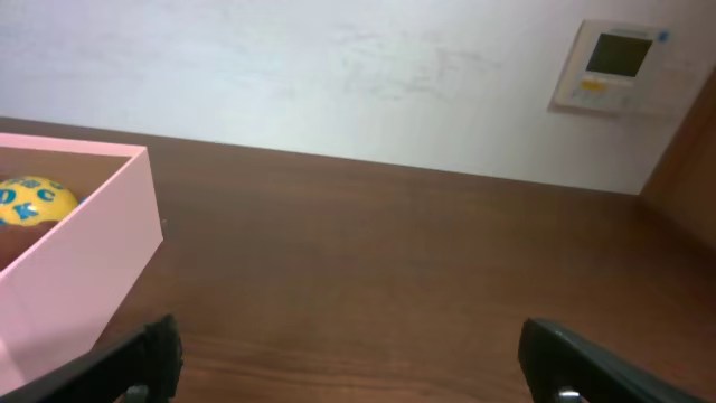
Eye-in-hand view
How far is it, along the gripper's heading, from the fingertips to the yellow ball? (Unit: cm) 18.9 centimeters
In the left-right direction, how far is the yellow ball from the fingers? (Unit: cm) 25.7 centimeters left
